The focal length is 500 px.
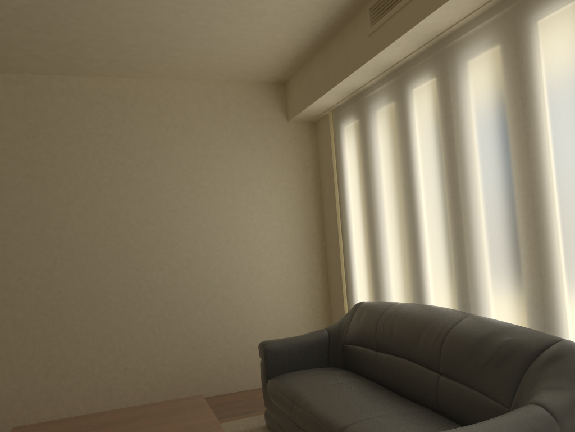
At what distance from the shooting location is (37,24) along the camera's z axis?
342 cm

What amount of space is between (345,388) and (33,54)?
342cm

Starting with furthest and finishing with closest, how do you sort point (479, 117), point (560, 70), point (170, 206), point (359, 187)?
point (170, 206) → point (359, 187) → point (479, 117) → point (560, 70)

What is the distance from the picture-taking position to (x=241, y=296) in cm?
481

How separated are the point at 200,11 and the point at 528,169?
233 centimetres

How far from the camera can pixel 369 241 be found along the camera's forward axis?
419cm

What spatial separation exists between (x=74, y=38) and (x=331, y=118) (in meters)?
2.36

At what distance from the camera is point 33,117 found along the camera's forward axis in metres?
4.32

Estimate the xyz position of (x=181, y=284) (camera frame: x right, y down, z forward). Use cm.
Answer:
(-99, 63, 463)

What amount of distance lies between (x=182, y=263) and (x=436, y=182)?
2.48 meters

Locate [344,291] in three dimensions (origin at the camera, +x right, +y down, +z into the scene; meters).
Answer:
(0.55, 0.73, 4.79)

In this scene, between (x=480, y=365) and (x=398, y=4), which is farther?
(x=398, y=4)

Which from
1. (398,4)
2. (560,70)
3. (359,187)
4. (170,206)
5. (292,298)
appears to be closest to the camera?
(560,70)

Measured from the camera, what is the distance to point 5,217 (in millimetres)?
4190

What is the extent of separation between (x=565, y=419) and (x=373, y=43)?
8.27 feet

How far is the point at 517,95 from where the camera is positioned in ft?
8.55

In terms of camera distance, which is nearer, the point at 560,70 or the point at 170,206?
the point at 560,70

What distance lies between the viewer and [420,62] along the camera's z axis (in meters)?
3.38

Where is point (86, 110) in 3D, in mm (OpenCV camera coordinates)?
(-1804, -944, 4463)

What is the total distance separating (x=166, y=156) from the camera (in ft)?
15.3

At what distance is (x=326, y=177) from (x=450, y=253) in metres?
2.02

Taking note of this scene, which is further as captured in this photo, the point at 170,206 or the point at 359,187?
the point at 170,206

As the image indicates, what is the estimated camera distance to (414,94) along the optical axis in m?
3.47
